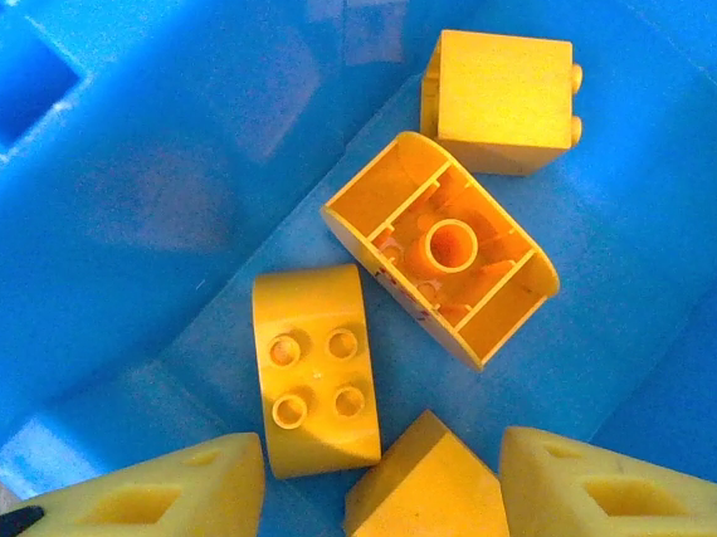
Which lies at the greater depth: point (350, 398) or point (578, 157)?
Answer: point (578, 157)
Measure the straight-line distance from point (578, 157) to point (350, 398). Measure in cm.
Answer: 11.3 cm
What's the range from the camera to point (532, 511)? Measure in cm.
Answer: 7.5 cm
From the camera's viewpoint, is point (357, 435) closer in than point (546, 235)? (yes/no)
Answer: yes
Would you say point (136, 347) or point (523, 385) is farther from the camera?
Answer: point (523, 385)
Estimate, in the real 3D scene, the distance from point (532, 511) to point (136, 347). Measure in cm.
Answer: 10.1 cm
